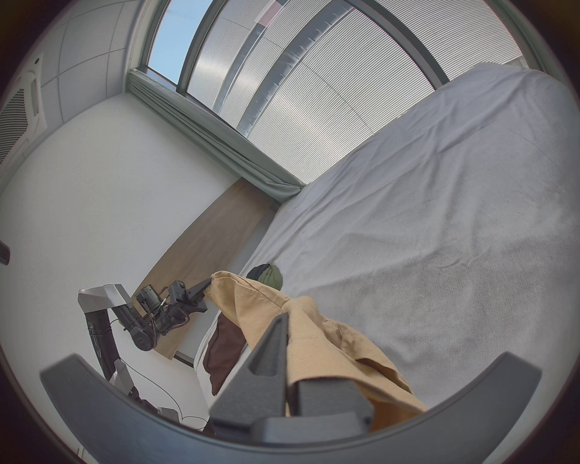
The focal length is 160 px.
What's the distance between the surface at column 324, row 142 and the surface at column 382, row 217, in millimeters? Answer in a sentence. The direct distance between the surface at column 324, row 142 and the surface at column 382, row 217 works out to 982 mm.
What's the distance between the surface at column 307, row 143 and the surface at column 314, row 203, in millimeters? Answer in a sentence. The direct distance between the surface at column 307, row 143 and the surface at column 314, row 203 works out to 636 mm.
What's the distance between the surface at column 389, row 162 and the surface at column 166, row 128, in millimeters? Answer in a sentence. The direct distance between the surface at column 389, row 162 and the surface at column 166, row 128 works out to 1927 mm.
Depth reading at the surface at column 382, row 217, in millimeters? Answer in a sentence. The surface at column 382, row 217 is at a depth of 337 mm.
Which one is deeper in the image, the surface at column 314, row 203 or the surface at column 307, row 143? Answer in a sentence. Of the surface at column 307, row 143 and the surface at column 314, row 203, the one with the larger depth is the surface at column 307, row 143.
Now determine: the surface at column 373, row 164 or the surface at column 166, row 128, which is farther from the camera? Answer in a sentence. Comparing the surface at column 166, row 128 and the surface at column 373, row 164, the more distant object is the surface at column 166, row 128.
880 mm: is the surface at column 389, row 162 farther than that from the camera? No.
The surface at column 324, row 142 is less than 600 mm from camera, true? No.
